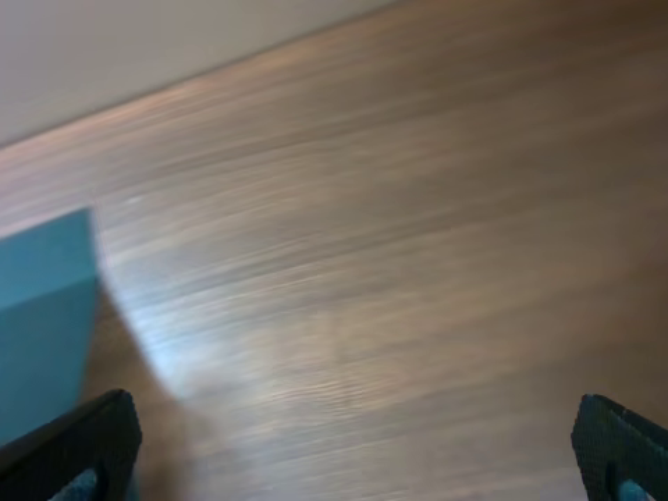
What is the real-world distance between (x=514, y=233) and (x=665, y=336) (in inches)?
6.04

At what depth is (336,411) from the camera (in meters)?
0.410

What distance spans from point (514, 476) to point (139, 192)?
455 mm

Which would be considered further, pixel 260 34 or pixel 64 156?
pixel 64 156

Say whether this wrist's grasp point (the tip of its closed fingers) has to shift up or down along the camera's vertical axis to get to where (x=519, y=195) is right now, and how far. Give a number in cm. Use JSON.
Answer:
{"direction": "up", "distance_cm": 8.6}

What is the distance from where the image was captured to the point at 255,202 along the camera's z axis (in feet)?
1.522

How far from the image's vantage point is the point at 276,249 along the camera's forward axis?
450 mm

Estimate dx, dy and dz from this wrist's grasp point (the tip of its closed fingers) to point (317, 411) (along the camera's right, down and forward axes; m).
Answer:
(-0.019, 0.112, 0.318)

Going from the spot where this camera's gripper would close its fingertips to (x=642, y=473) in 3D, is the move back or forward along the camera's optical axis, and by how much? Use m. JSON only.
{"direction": "back", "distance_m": 0.023}

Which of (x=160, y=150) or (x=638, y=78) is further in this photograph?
(x=160, y=150)

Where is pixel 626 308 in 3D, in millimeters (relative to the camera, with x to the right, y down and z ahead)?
(257, 51, 380)

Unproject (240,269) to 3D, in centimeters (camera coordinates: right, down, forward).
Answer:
(-9.2, 1.8, 45.3)

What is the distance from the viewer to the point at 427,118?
1.466 ft

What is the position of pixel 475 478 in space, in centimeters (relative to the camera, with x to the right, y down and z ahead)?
(12.1, 19.4, 37.8)

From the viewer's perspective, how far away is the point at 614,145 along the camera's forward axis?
0.408 meters

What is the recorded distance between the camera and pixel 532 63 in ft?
1.437

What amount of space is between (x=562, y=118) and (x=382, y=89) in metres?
0.180

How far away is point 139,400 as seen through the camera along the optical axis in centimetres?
44.6

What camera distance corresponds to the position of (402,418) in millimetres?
398

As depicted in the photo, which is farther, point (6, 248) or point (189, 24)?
point (6, 248)

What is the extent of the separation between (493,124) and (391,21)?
0.520 feet

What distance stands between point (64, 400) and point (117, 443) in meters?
0.367

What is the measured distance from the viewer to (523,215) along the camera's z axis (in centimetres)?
41.2

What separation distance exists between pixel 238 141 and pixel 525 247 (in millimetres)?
307

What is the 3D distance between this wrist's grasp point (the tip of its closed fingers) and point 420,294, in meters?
0.330
